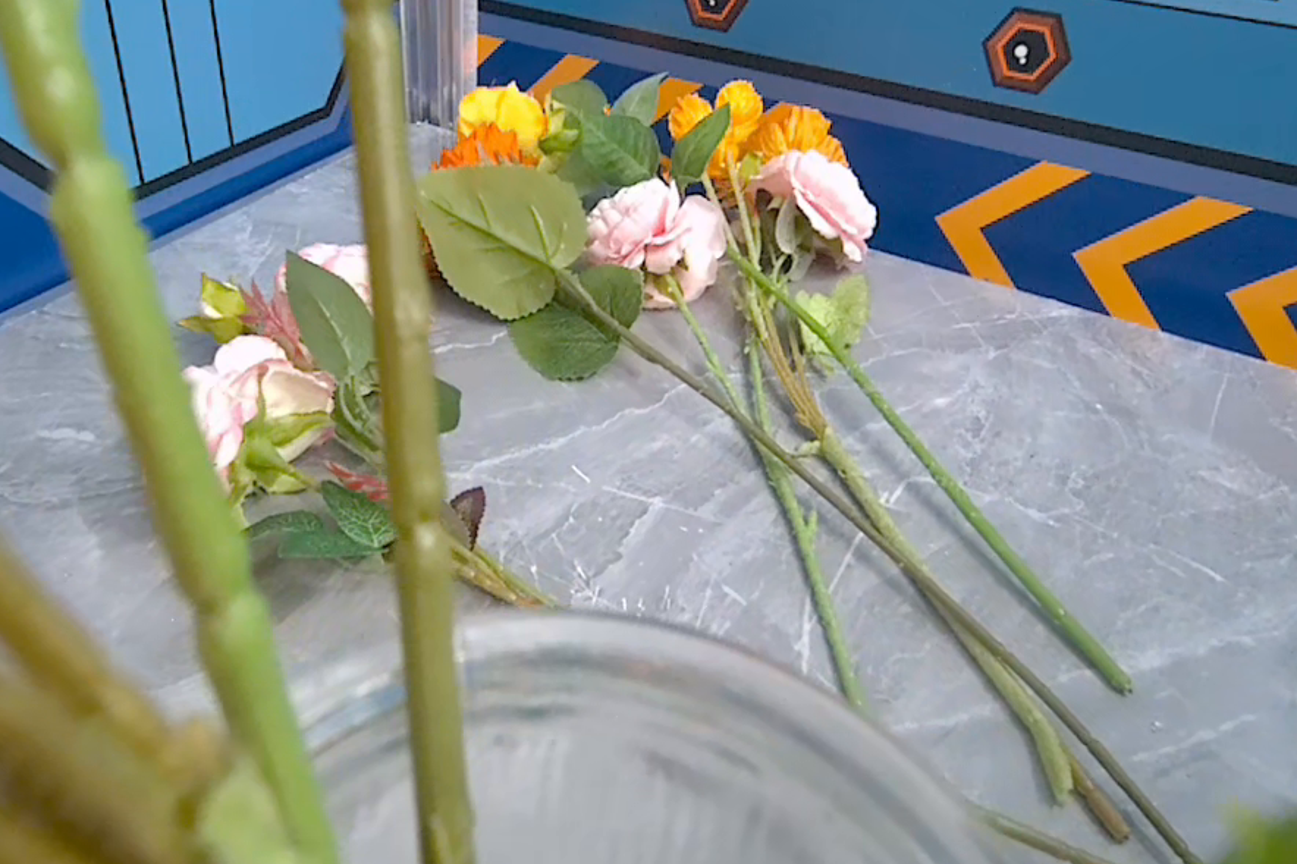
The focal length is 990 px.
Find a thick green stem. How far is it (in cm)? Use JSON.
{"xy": [1055, 616], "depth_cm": 35.9}
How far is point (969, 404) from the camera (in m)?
0.471
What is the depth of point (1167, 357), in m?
0.511
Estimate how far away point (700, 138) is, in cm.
55.2
